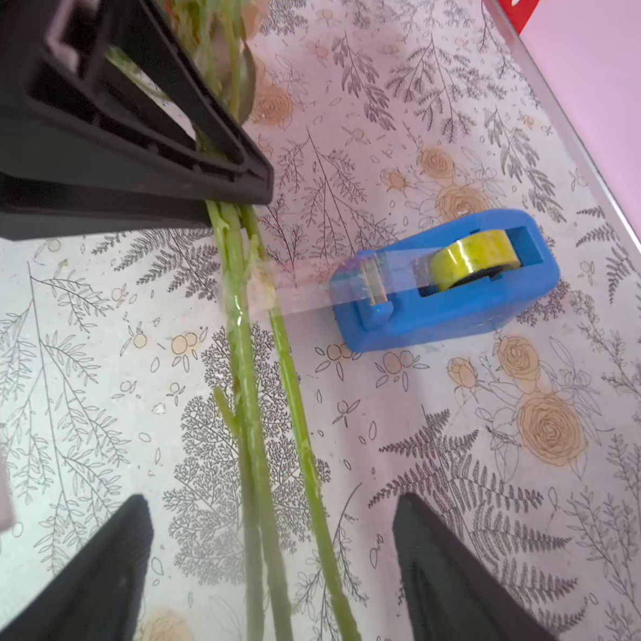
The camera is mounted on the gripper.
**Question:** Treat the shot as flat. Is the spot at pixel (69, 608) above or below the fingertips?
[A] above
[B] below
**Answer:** B

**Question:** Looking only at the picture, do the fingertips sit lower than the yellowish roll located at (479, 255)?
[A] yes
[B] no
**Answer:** A

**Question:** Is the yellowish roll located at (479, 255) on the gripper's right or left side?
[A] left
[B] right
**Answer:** B

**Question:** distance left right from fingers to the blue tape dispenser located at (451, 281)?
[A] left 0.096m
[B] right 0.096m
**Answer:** B

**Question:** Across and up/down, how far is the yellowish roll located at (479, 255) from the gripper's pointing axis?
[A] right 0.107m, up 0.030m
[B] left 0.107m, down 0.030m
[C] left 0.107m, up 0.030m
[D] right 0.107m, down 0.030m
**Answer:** A

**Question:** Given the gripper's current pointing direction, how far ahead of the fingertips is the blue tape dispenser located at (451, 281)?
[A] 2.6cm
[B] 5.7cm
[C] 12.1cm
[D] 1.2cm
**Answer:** C

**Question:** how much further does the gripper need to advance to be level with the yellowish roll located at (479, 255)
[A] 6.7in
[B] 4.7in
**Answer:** B

